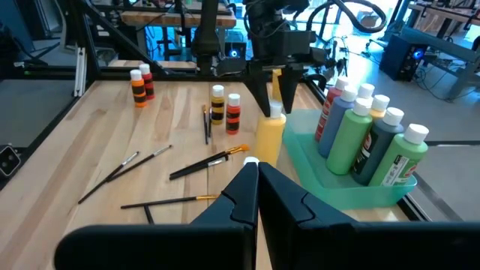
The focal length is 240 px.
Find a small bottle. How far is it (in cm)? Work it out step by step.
Pixel: (407, 149)
Opposite edges: (387, 185), (420, 125)
Span in pixels = sqrt((420 - 387)^2 + (185 - 125)^2) = 68 px
Actual span: about 11.2 cm
Depth = focal length * actual span / span in pixels = 240 * 11.2 / 68 = 39.5 cm
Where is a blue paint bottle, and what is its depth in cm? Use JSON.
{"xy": [342, 104], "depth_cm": 47.4}
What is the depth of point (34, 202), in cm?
40.1
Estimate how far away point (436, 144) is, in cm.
199.9
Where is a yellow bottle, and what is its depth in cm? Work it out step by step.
Pixel: (271, 126)
Opposite edges: (256, 130), (281, 135)
Span in pixels = sqrt((281 - 256)^2 + (135 - 130)^2) = 25 px
Actual span: about 4.4 cm
Depth = focal length * actual span / span in pixels = 240 * 4.4 / 25 = 42.2 cm
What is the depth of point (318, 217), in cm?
6.0
